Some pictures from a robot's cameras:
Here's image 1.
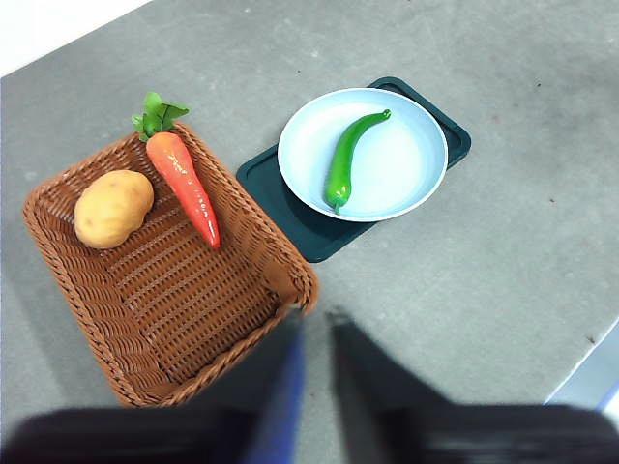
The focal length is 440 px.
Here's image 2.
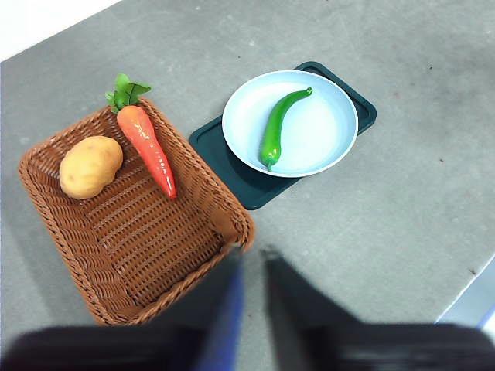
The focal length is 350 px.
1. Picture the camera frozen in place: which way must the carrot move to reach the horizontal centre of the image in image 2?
Right
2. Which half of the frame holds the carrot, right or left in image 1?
Left
